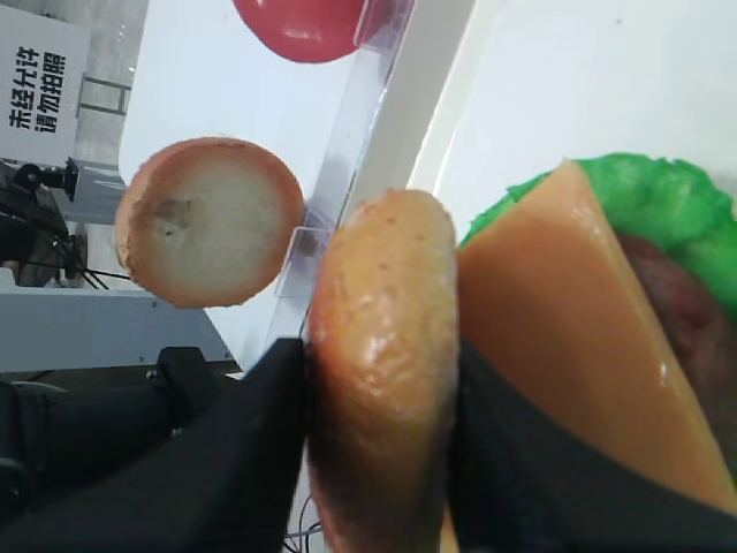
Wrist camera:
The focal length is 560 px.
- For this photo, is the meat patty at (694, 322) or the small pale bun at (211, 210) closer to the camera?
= meat patty
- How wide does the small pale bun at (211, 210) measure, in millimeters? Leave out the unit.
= 91
